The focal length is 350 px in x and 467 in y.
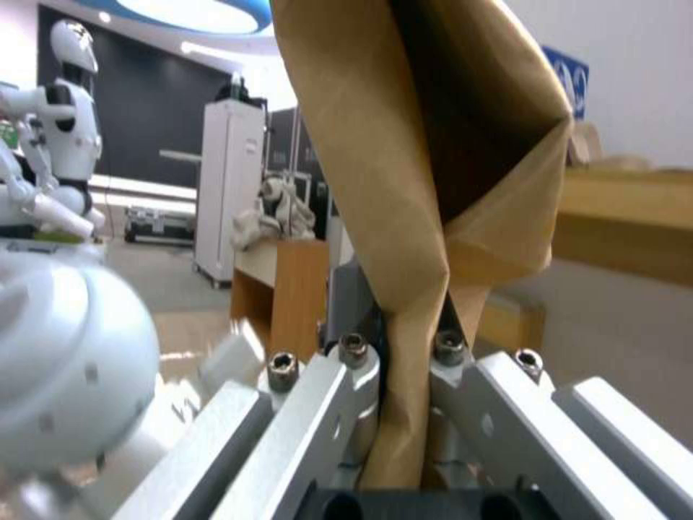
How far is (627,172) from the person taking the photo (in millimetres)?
899

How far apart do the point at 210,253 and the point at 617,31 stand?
2.613 meters

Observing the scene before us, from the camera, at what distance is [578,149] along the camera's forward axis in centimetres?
111.3

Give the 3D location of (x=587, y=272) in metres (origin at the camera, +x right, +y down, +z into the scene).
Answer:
(0.939, 0.036, 1.372)

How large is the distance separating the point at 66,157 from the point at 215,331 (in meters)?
0.998

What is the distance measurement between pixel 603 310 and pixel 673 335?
201 millimetres

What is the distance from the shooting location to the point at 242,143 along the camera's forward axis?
2551mm

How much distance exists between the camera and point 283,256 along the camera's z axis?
5.098ft

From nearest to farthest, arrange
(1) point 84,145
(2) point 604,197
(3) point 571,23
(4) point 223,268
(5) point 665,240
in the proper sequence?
(2) point 604,197
(5) point 665,240
(3) point 571,23
(1) point 84,145
(4) point 223,268

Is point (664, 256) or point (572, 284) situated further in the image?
point (572, 284)

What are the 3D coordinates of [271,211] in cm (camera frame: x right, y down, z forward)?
(-36.8, -17.5, 164.9)

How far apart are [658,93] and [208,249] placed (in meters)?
2.733

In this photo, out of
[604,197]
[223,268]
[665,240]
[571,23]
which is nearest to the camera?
[604,197]

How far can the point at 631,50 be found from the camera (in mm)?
1260

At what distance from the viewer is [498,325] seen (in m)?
1.424

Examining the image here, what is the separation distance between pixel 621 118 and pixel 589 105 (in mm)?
112

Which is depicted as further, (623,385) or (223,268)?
(223,268)

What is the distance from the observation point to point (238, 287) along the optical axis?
184.9 cm

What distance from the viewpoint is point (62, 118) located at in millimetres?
1710

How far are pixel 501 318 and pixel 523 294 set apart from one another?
200 mm

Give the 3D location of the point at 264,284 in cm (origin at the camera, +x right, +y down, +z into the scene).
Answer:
(-42.4, 8.9, 173.6)

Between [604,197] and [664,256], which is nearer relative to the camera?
[604,197]

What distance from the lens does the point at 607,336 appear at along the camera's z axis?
1.326 m
